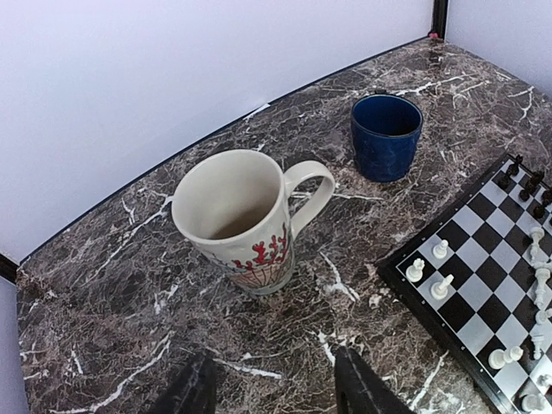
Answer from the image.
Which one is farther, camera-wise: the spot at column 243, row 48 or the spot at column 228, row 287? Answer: The spot at column 243, row 48 is deeper.
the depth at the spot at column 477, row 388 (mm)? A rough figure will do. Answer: That's 201mm.
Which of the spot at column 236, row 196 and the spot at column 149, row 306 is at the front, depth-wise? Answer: I'd say the spot at column 236, row 196.
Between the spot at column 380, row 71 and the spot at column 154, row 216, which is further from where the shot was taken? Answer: The spot at column 380, row 71 is further.
